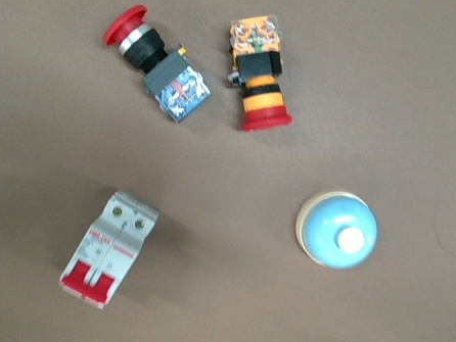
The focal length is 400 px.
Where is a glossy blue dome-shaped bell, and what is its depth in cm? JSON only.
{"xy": [335, 223], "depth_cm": 30.4}
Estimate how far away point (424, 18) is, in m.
0.309
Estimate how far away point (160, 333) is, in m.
0.343
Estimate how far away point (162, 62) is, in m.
0.269
